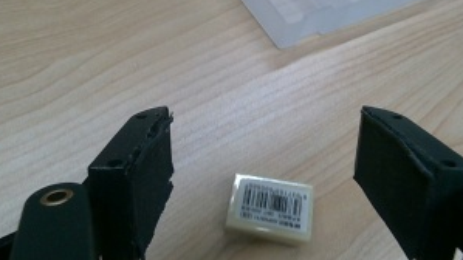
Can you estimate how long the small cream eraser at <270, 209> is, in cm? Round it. 3 centimeters
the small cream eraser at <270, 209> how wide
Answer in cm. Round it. 2 centimeters
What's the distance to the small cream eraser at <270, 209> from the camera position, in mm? 127 millimeters
